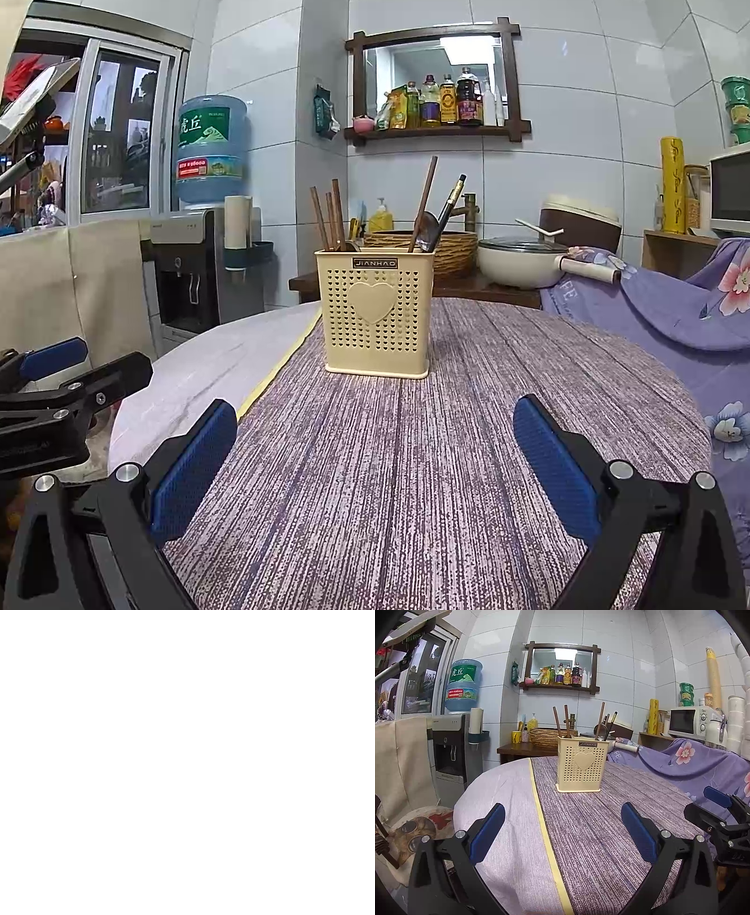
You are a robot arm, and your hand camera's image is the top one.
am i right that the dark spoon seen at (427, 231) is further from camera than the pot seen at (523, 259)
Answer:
No.
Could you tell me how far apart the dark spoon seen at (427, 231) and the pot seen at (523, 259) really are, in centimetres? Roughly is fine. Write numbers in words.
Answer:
Fifty-six centimetres.
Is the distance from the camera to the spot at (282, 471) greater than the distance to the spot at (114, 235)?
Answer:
No.
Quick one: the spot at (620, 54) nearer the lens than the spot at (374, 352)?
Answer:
No.
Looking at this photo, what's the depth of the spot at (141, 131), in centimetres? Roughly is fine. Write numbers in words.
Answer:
One hundred two centimetres.
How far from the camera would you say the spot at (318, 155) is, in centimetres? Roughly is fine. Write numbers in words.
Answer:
One hundred twenty-three centimetres.
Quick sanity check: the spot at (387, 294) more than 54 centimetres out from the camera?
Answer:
No.
